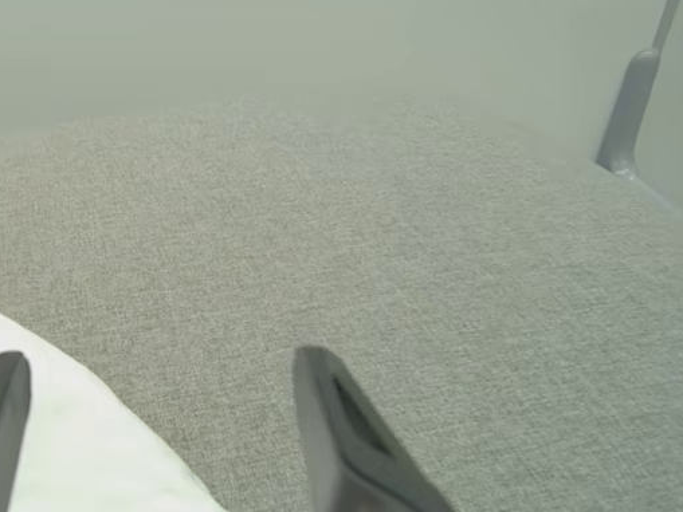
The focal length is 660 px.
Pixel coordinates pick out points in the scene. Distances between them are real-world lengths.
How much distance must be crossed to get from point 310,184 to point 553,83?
2.389 feet

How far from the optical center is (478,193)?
1.218ft

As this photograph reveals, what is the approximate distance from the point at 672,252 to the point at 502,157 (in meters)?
0.10

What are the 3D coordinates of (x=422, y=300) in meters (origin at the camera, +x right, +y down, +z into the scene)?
(0.030, 0.019, 0.286)

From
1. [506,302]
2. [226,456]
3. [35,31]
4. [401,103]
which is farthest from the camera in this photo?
[35,31]

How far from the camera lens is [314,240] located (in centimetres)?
31.4

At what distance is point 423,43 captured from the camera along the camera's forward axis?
891 millimetres

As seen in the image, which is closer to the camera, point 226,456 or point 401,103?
point 226,456

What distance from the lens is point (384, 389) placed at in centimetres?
24.1

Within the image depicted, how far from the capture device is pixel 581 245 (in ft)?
1.11

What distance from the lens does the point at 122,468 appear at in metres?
0.16

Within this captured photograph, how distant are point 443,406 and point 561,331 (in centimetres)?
6.7

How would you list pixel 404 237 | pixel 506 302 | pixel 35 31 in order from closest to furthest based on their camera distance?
pixel 506 302 < pixel 404 237 < pixel 35 31

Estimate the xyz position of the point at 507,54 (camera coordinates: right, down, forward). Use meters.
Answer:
(0.197, -0.250, 0.949)

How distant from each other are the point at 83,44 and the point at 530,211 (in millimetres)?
552

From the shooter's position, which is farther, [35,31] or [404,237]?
[35,31]

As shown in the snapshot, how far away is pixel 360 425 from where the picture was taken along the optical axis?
92mm

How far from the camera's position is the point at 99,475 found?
0.16 meters

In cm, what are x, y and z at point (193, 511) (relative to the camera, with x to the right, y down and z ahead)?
(-3.6, 6.5, 16.2)

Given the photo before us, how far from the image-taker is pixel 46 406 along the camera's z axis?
167 millimetres

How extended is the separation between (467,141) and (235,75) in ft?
1.46

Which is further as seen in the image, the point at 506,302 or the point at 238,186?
the point at 238,186

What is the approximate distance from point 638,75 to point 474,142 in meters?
0.69
